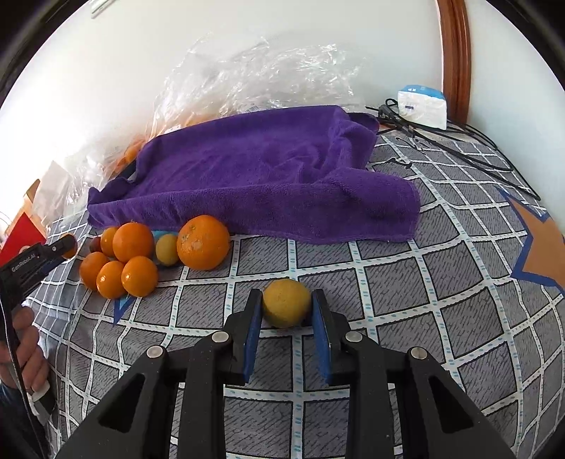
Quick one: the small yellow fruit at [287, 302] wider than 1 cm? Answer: Yep.
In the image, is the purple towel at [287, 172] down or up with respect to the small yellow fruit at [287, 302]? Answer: up
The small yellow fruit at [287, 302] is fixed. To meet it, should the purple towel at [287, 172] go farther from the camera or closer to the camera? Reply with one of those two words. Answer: closer
